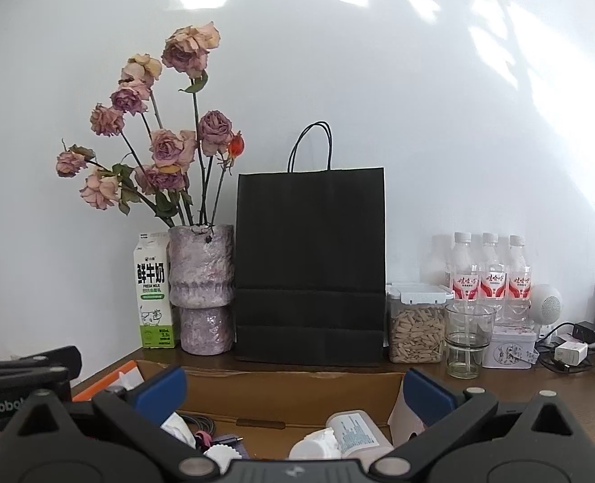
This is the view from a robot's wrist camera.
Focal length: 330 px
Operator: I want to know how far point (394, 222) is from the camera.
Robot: 621 mm
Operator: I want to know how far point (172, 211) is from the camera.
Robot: 578 mm
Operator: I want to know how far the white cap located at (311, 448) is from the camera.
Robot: 205 mm
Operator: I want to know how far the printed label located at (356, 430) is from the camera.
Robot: 228 mm
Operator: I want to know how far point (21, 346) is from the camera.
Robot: 819 mm
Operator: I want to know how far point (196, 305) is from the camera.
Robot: 564 mm
